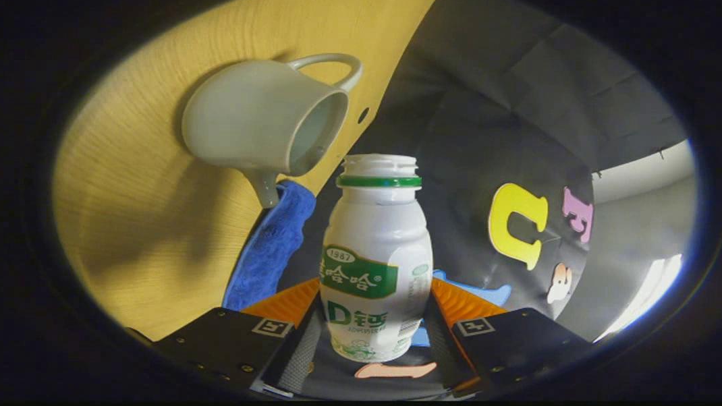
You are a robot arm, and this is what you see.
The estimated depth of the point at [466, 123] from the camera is 0.585 m.
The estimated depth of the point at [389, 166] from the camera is 0.091 m.
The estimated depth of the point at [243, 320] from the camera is 0.065 m.
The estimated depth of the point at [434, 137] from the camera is 0.598 m.
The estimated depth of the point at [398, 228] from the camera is 0.088 m.
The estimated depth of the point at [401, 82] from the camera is 0.593 m.
